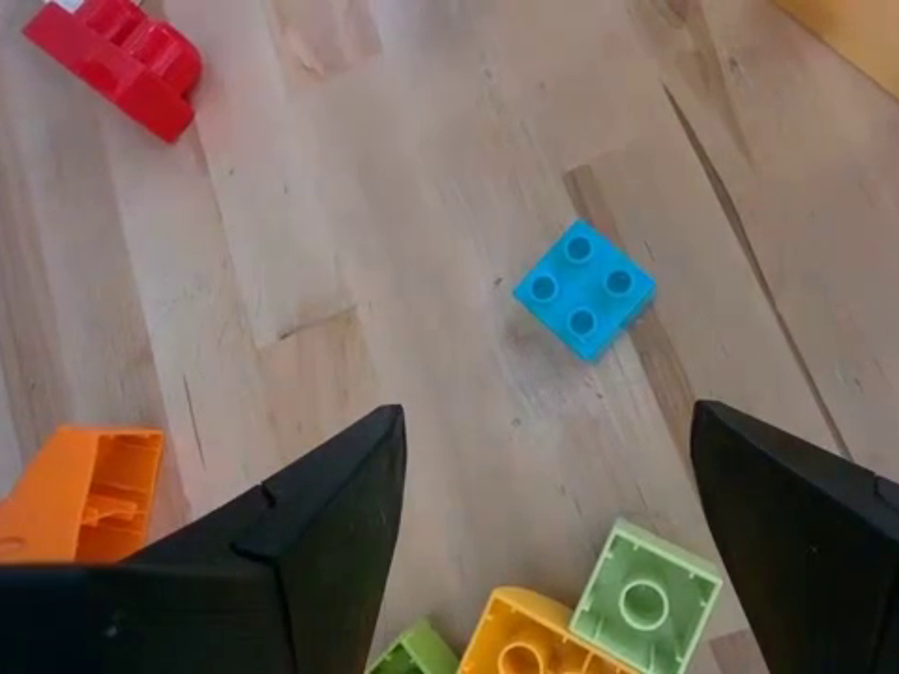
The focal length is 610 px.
[request] If the light green block seen at (648, 598) drifted to the left in the image, would it gain clearance from the red plastic block seen at (120, 49)?
[reply] No
[request] Which side of the small blue studded plastic block seen at (587, 291), right or left in the camera view, faces away from the red plastic block seen at (120, 49)?
[reply] Right
[request] If this photo were turned upside down, which would then appear higher in it: the small blue studded plastic block seen at (587, 291) or the light green block seen at (648, 598)?
[reply] The light green block
[request] Looking from the bottom of the picture upward, is the small blue studded plastic block seen at (587, 291) seen later than the red plastic block seen at (120, 49)?
[reply] No
